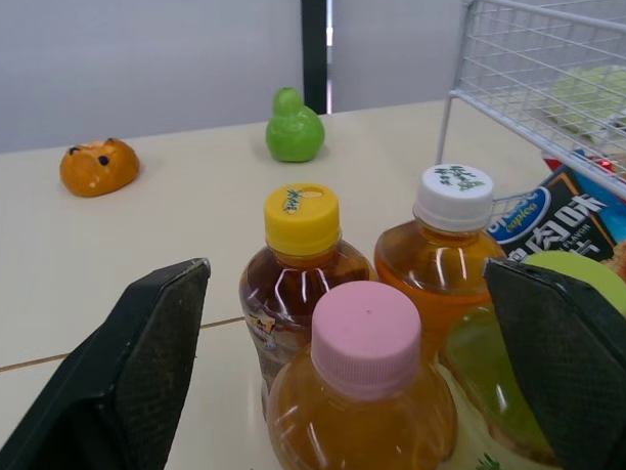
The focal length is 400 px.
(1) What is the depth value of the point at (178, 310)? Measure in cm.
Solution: 7.9 cm.
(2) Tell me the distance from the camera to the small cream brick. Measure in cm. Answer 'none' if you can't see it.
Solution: none
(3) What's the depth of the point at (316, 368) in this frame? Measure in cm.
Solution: 12.0 cm.
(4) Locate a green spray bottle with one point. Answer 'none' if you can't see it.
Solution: none
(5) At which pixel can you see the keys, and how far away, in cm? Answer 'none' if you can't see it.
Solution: none
